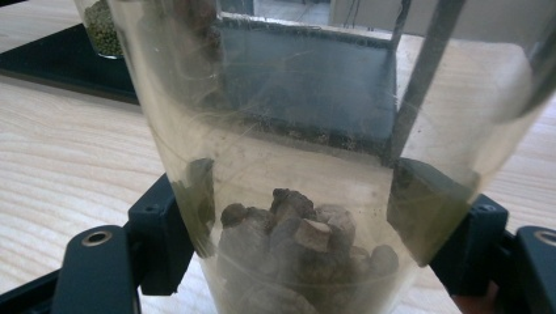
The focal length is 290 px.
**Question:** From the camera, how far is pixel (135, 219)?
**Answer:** Approximately 6.7 cm.

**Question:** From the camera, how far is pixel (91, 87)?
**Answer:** Approximately 24.3 cm.

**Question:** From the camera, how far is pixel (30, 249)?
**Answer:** Approximately 14.3 cm.

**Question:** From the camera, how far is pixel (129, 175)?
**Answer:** Approximately 18.2 cm.

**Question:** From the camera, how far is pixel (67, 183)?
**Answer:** Approximately 17.6 cm.

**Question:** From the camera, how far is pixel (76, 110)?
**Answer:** Approximately 23.5 cm.

